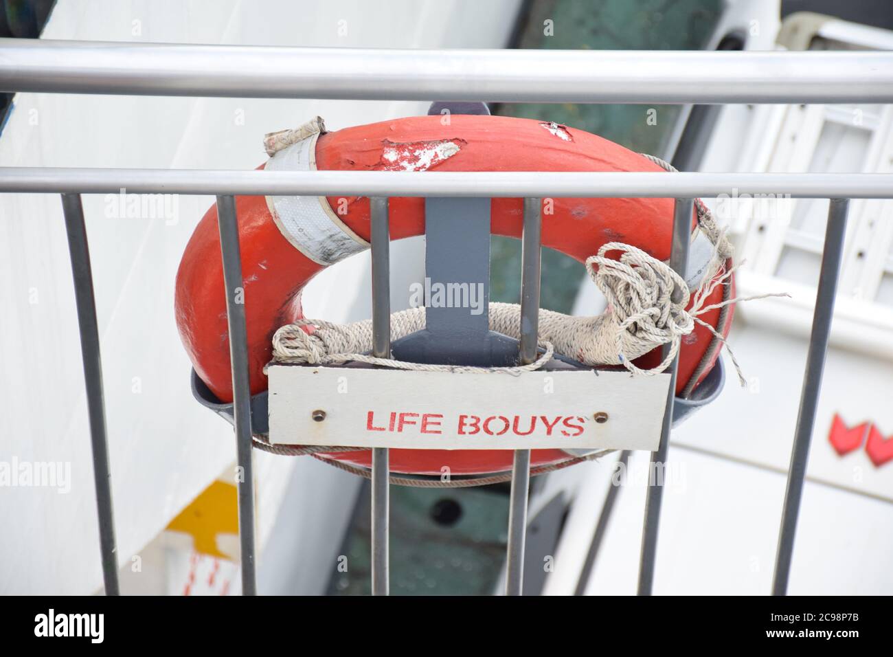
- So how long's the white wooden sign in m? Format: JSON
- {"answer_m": 0.5}
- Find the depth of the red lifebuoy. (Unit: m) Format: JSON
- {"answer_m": 1.6}
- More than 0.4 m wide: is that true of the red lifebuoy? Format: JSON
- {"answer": true}
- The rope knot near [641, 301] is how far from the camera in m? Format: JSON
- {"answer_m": 1.6}
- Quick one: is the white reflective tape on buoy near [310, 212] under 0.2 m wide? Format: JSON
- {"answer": true}
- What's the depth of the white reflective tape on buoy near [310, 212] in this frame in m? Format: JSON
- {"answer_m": 1.6}
